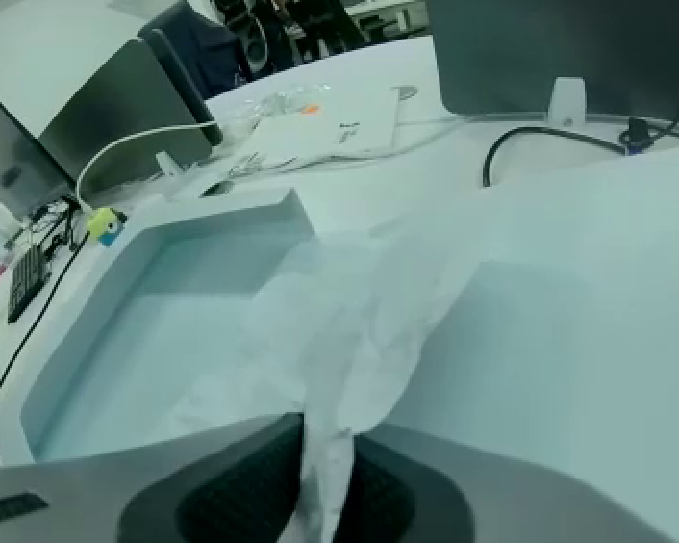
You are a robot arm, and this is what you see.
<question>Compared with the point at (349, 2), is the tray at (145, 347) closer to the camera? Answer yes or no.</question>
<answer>Yes.</answer>
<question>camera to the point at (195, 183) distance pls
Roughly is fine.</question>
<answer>47 cm.</answer>
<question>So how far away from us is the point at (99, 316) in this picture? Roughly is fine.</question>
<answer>25 cm.</answer>
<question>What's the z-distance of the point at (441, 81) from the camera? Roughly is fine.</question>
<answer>30 cm.</answer>
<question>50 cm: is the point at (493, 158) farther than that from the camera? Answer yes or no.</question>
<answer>No.</answer>
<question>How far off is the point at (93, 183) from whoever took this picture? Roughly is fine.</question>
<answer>64 cm.</answer>
